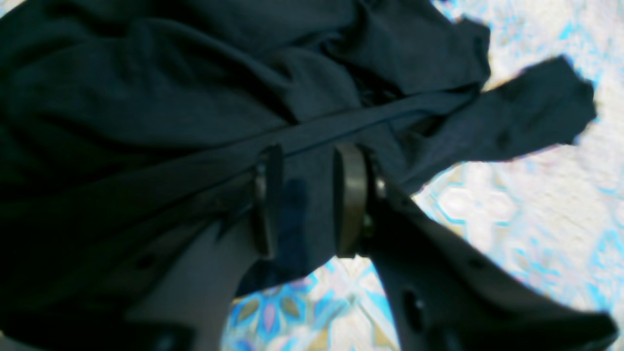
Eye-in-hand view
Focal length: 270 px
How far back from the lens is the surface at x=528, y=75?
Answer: 277 mm
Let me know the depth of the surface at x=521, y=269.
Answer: 242 mm
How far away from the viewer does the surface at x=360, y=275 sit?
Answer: 203 mm
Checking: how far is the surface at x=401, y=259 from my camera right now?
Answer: 79 mm
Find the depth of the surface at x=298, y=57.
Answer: 197 mm
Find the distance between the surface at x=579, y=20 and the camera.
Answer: 318 mm
